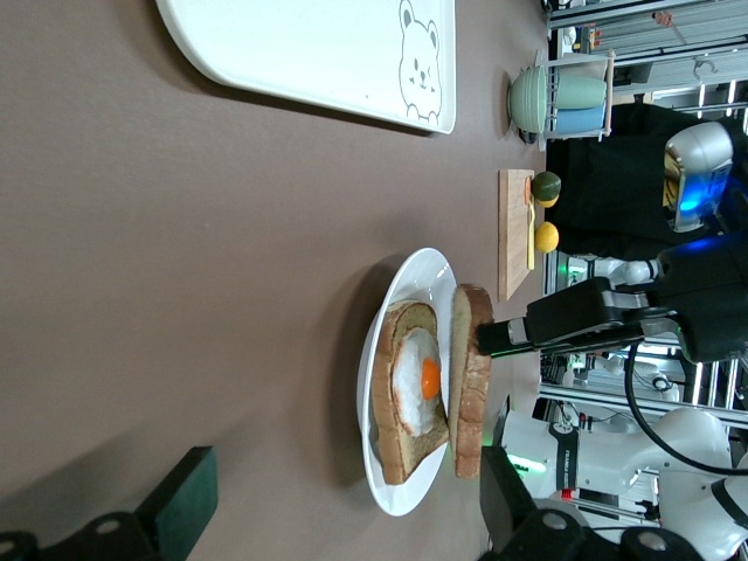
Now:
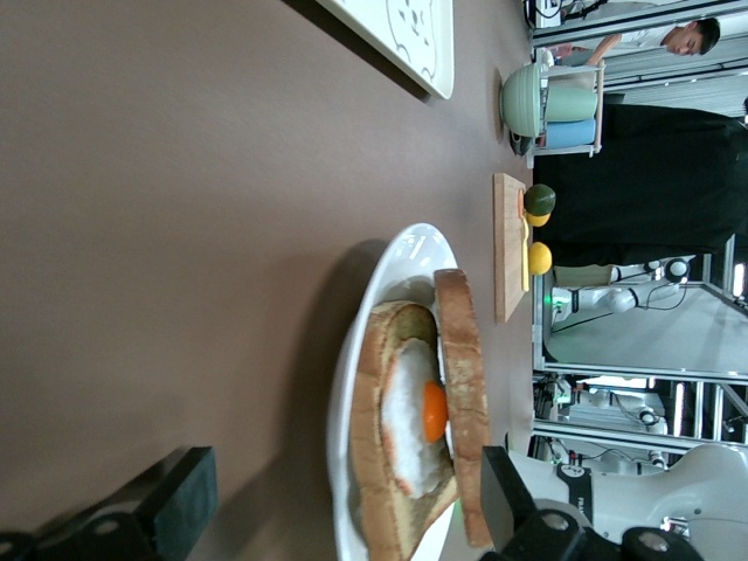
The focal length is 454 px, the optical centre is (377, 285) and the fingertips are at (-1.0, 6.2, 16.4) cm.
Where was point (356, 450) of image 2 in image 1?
[375, 403]
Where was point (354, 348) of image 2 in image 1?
[375, 339]
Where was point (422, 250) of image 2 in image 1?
[427, 266]
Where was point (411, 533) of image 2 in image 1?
[412, 459]
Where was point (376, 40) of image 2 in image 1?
[386, 118]
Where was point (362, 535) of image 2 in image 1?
[379, 458]
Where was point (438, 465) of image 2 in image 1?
[433, 416]
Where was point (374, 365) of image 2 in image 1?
[388, 348]
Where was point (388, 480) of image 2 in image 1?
[397, 423]
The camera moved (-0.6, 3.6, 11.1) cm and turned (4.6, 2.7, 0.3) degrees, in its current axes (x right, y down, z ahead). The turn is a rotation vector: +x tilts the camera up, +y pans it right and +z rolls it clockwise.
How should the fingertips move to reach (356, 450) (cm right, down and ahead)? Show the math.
Match in image 1: (375, 403)
Lens distortion: small
Corrected for the turn = (375, 403) rotated by (-4.6, -2.7, -0.3) degrees = (354, 443)
Disparity in y = 443 − 450 = -7 px, too small to triangulate
Depth by eye ≈ 22.6 cm
Right of the camera = (x − centre x) × depth ÷ focal length = (356 − 377) × 22.6 ÷ 454 = -1.0 cm
Down from the camera = (y − centre y) × depth ÷ focal length = (450 − 285) × 22.6 ÷ 454 = 8.2 cm
Offset = (right, down, depth) − fingertips = (-1.0, 8.2, 22.6) − (-1.0, 6.2, 16.4) = (0.0, 2.0, 6.2) cm
Between the fingers? no
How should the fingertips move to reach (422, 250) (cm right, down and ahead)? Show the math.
Match in image 1: (427, 266)
Lens distortion: small
Corrected for the turn = (427, 266) rotated by (-4.6, -2.7, -0.3) degrees = (405, 302)
Disparity in y = 302 − 250 = 52 px
Pixels from centre = 302 − 285 = 17 px
Depth = (focal length × move down − pixels from centre × move ahead) ÷ disparity = (454 × 3.6 − 17 × 11.1) ÷ 52 = (1634.4 − 188.7) ÷ 52 = 1445.7 ÷ 52 = 27.8 cm
Right of the camera = (x − centre x) × depth ÷ focal length = (422 − 377) × 27.8 ÷ 454 = 2.8 cm
Down from the camera = (y − centre y) × depth ÷ focal length = (250 − 285) × 27.8 ÷ 454 = -2.1 cm
Offset = (right, down, depth) − fingertips = (2.8, -2.1, 27.8) − (-1.0, 6.2, 16.4) = (3.8, -8.3, 11.4) cm
Between the fingers? no
